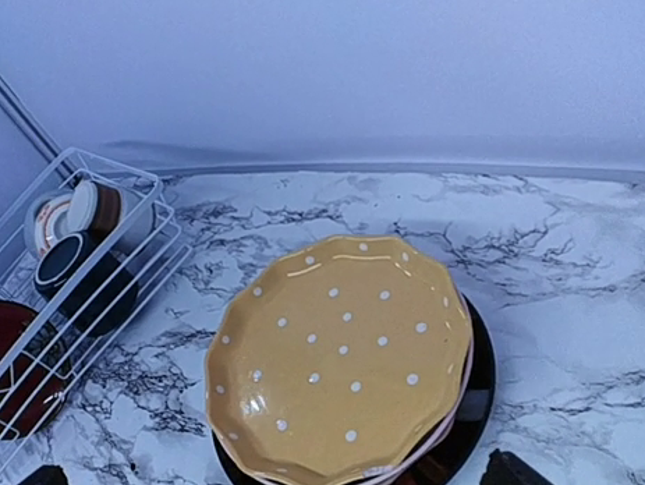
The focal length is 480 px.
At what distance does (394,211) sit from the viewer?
47.7 cm

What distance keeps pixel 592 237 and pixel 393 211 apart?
0.196 metres

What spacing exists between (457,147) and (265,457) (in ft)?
1.172

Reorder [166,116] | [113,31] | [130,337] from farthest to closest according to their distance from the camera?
[166,116] > [113,31] > [130,337]

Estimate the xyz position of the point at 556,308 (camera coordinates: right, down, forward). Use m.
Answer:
(0.185, 0.050, 0.346)

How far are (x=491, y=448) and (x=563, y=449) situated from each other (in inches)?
2.02

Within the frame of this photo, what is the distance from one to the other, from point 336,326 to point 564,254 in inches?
8.04

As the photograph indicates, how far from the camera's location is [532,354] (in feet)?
1.083

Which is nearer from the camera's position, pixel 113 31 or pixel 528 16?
pixel 528 16

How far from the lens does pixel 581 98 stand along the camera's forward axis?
14.94 inches

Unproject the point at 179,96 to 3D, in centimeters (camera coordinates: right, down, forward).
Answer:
(-18.4, -19.2, 58.9)

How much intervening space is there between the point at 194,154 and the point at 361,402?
0.484 metres

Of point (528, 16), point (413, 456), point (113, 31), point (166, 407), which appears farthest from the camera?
point (113, 31)

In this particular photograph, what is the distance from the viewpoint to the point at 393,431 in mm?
280

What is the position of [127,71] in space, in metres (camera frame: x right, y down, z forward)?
(-0.259, -0.233, 0.584)

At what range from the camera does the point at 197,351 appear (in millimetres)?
449

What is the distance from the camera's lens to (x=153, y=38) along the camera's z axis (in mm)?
518

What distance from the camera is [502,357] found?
33.9 cm

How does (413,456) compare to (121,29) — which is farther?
(121,29)

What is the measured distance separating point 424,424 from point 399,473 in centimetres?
3.8

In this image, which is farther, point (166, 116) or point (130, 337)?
point (166, 116)

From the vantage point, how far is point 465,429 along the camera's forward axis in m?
0.289

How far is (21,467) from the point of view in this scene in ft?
1.384
